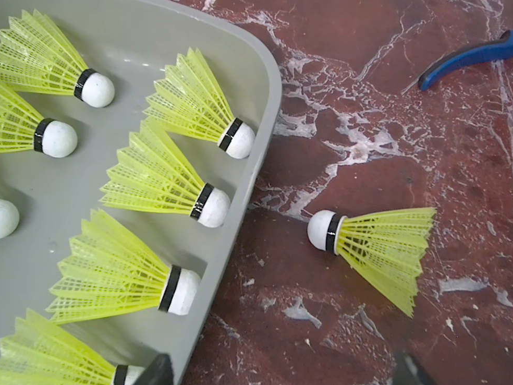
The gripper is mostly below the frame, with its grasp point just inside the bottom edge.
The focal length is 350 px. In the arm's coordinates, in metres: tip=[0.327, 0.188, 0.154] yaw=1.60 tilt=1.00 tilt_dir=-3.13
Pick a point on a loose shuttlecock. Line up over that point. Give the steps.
Loose shuttlecock: pixel (377, 249)
Spot straight below the gripper: (275, 383)
Offset right in the picture ≈ 0.059 m
Offset up in the picture ≈ 0.065 m
Picture right, in the arm's axes = (cos(yaw), sin(yaw)) = (cos(1.60), sin(1.60)) = (-0.029, 1.000)
Picture up, in the arm's axes = (-sin(yaw), cos(yaw)) = (-1.000, -0.029)
Move = offset right × picture right + offset up × picture up = 0.059 × (-0.029, 1.000) + 0.065 × (-1.000, -0.029) = (-0.067, 0.057) m
Target = tip + move = (0.327, 0.188) + (-0.067, 0.057) = (0.260, 0.245) m
Distance to move = √((-0.067)² + 0.057²) = 0.088 m
Lined up before moving (within 0.02 m)? 0.088 ≥ 0.02, so no
